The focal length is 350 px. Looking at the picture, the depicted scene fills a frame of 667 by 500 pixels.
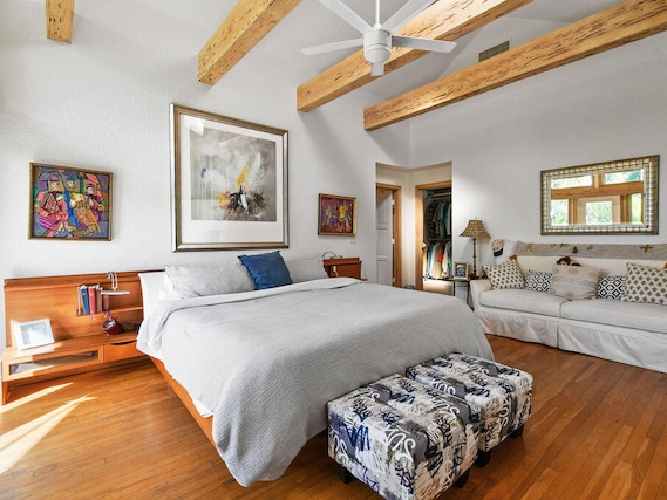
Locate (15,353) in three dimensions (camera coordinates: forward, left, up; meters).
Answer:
(2.46, 2.17, -0.70)

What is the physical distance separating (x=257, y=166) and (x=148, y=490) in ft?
9.93

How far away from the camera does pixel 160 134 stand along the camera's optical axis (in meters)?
3.26

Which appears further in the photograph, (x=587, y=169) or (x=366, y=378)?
(x=587, y=169)

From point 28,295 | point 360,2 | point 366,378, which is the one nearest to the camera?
point 366,378

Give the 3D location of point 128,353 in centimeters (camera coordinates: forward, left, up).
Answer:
(280, 161, -81)

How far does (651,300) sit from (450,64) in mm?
3934

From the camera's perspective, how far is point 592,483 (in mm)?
1521

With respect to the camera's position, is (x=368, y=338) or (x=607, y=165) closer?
(x=368, y=338)

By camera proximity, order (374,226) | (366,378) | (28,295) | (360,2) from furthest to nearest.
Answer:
1. (374,226)
2. (360,2)
3. (28,295)
4. (366,378)

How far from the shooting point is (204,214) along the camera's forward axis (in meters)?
3.52

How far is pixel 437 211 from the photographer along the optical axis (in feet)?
19.3

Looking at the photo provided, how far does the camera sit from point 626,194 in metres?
3.60

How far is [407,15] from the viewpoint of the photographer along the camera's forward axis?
193cm

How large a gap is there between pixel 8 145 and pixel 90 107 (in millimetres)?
636

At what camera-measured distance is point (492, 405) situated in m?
1.59

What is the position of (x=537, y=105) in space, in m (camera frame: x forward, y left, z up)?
(4.28, -2.58, 1.82)

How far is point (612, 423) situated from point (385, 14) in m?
4.05

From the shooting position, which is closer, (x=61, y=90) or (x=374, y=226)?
(x=61, y=90)

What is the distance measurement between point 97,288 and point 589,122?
206 inches

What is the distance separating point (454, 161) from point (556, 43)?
7.60 feet

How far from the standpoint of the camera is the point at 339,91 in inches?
144

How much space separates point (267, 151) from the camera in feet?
12.9
